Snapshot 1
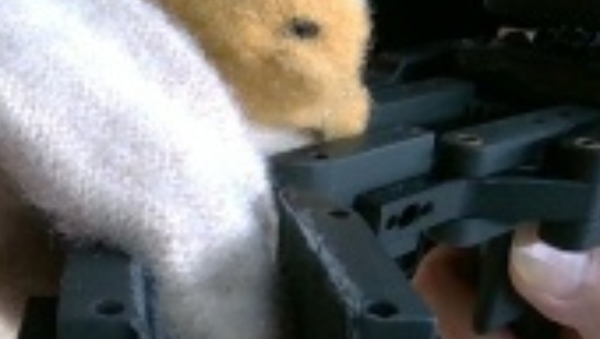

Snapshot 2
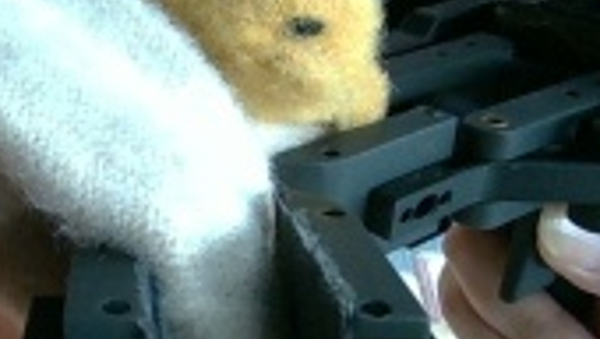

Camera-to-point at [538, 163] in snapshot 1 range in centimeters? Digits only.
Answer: 15.8
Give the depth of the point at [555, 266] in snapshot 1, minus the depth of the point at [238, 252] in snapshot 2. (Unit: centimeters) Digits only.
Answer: 7.7
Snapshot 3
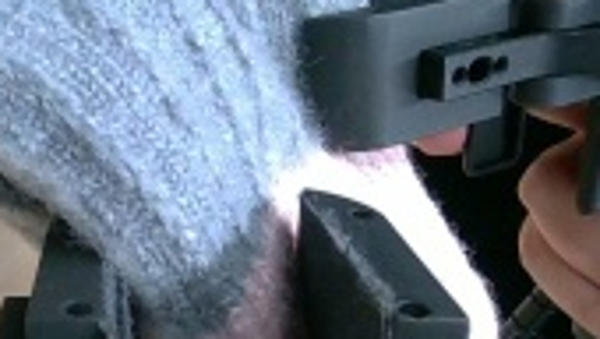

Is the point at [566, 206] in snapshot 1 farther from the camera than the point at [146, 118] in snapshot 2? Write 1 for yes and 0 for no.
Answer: 1
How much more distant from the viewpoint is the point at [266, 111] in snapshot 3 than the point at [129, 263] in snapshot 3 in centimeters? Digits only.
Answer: 2.5
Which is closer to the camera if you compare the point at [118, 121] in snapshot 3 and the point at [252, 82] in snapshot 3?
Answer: point at [118, 121] in snapshot 3
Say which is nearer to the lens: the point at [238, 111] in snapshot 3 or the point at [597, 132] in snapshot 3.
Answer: point at [238, 111] in snapshot 3
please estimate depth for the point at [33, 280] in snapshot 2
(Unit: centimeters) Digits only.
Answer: 9.3
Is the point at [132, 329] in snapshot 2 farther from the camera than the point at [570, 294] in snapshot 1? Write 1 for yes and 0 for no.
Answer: 0
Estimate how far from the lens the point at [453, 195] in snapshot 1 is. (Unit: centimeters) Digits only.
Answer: 15.0
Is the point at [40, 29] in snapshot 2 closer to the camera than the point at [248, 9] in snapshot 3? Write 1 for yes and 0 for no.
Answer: 1
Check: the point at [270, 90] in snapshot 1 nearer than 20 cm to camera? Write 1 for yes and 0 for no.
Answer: 1
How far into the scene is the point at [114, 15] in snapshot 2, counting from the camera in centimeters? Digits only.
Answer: 9.1
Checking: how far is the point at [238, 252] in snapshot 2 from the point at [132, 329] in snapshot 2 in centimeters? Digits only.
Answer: 2.5
